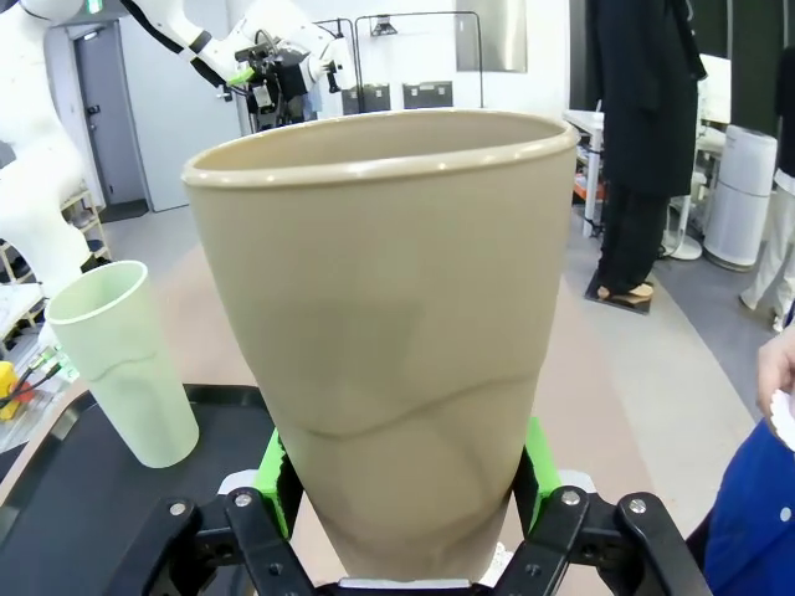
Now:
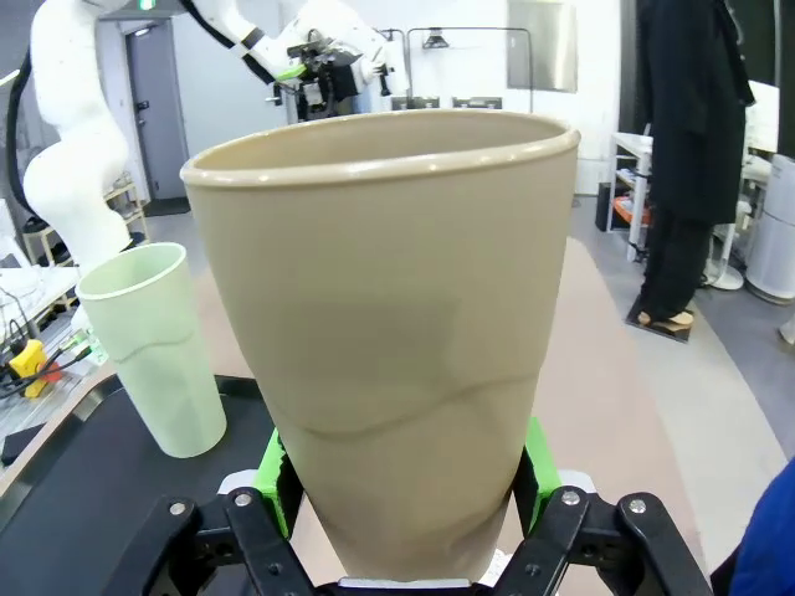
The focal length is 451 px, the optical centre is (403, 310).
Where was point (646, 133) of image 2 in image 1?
[598, 109]
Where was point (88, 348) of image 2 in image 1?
[58, 364]
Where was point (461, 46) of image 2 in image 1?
[409, 32]
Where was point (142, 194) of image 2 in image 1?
[97, 200]
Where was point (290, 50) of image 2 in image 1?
[237, 54]
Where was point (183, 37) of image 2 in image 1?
[130, 39]
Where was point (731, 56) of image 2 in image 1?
[681, 32]
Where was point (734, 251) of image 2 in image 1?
[691, 221]
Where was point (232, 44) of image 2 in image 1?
[181, 48]
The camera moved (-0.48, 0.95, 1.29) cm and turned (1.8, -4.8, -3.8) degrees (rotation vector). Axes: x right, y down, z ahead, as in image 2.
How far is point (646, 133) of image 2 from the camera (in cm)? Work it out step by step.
Same point in image 1: (598, 109)
Lens distortion: too large to triangulate
Depth by eye ≈ 307.7 cm
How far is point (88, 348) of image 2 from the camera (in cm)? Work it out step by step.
Same point in image 1: (58, 364)
Lens distortion: too large to triangulate
Depth by eye ≈ 64.0 cm
